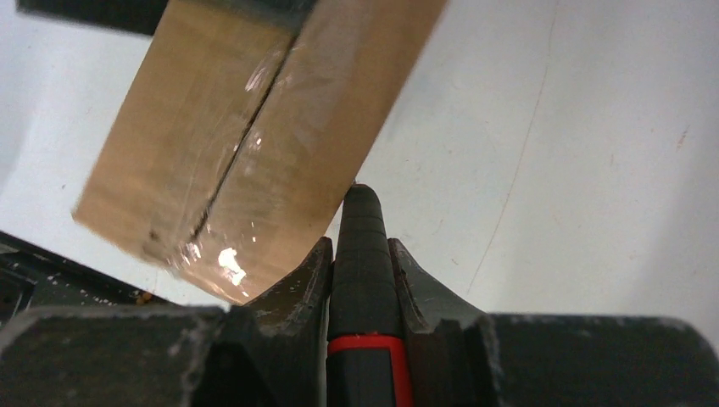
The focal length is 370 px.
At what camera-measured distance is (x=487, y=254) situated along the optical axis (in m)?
0.286

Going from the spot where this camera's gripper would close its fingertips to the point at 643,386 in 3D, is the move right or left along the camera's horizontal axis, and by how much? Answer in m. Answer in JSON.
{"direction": "right", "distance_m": 0.024}

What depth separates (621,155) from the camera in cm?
28.3

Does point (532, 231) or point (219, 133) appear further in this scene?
point (532, 231)

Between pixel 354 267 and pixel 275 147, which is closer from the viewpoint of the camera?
pixel 354 267

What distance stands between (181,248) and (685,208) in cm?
35.1

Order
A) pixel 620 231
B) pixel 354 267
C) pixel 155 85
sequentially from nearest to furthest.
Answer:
pixel 354 267
pixel 155 85
pixel 620 231

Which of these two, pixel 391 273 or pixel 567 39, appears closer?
pixel 391 273

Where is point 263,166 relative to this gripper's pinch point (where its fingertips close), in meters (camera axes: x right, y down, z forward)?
(-0.040, -0.033, 0.000)

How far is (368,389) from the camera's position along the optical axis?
0.072 metres

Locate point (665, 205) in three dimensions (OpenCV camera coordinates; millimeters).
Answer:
(235, 1, 281)

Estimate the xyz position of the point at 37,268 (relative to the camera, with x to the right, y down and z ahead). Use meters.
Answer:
(-0.271, 0.054, 0.301)

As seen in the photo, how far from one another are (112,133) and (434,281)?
141mm

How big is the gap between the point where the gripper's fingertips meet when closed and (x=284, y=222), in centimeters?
3.5

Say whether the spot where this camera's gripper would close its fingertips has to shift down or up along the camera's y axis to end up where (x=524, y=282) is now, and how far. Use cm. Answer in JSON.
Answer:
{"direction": "down", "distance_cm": 4.4}

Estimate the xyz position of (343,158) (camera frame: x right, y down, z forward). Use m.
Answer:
(-0.008, -0.019, 0.154)

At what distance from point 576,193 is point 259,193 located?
9.79 inches

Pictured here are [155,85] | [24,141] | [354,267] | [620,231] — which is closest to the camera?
[354,267]

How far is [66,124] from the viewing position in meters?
0.303

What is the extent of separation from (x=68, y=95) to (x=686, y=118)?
1.644 ft

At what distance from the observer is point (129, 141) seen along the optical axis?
0.485 feet

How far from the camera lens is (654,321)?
1.33 inches

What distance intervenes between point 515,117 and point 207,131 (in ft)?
0.768

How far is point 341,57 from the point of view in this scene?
0.483ft

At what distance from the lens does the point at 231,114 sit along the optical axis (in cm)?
14.5

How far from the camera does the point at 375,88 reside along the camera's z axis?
15.2cm

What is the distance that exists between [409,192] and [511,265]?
0.324ft
